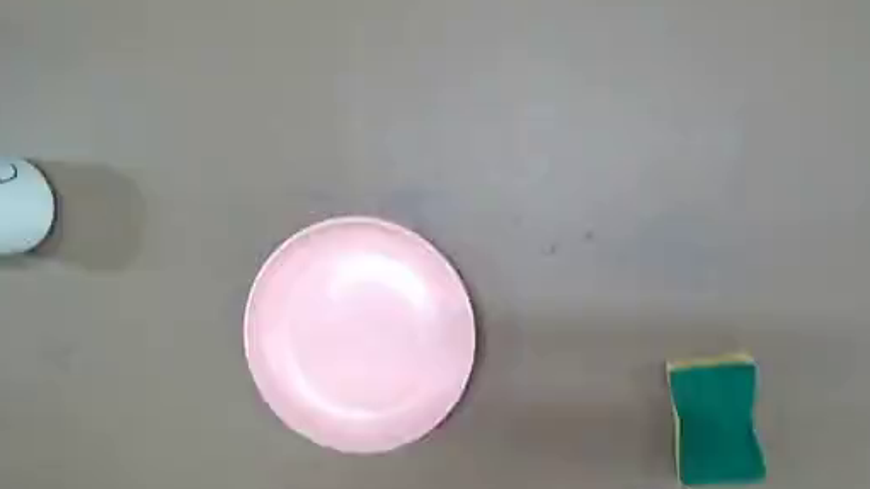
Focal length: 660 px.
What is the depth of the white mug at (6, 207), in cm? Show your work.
True size ≈ 8.4 cm
Edges: (6, 157), (6, 256)
Apparent size = 256 − 157 = 99 px
Depth = focal length × true size ÷ apparent size = 660 × 8.4 ÷ 99 = 56.0 cm
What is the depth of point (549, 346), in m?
0.56
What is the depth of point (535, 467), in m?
0.57
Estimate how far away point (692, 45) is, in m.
0.52
